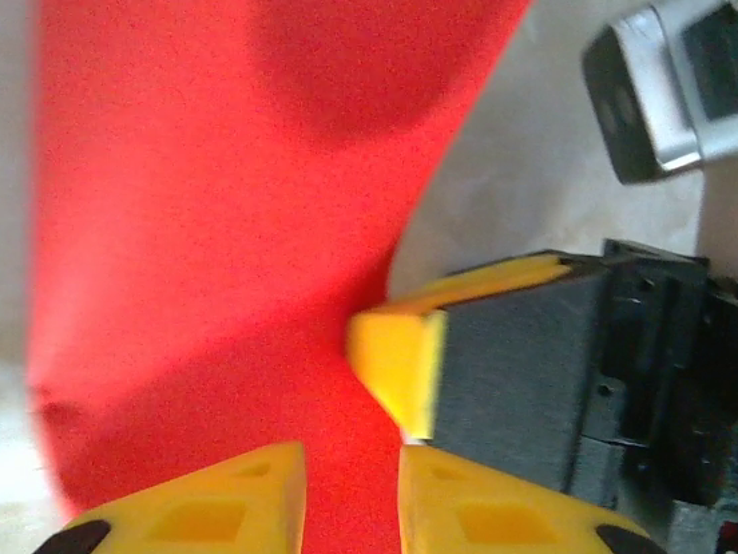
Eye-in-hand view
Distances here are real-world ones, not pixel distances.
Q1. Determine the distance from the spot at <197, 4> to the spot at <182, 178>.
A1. 0.036 meters

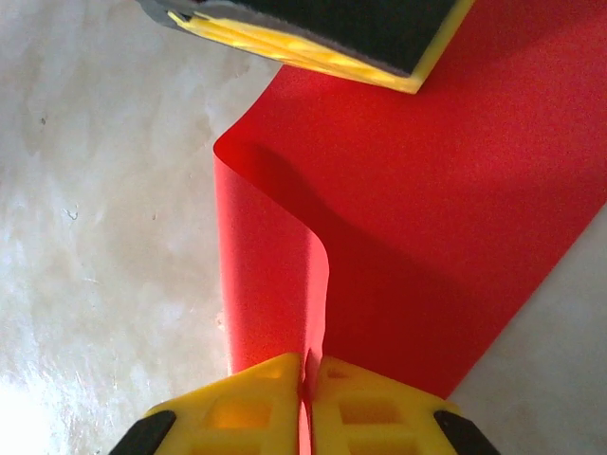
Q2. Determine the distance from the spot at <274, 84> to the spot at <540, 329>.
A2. 0.102 meters

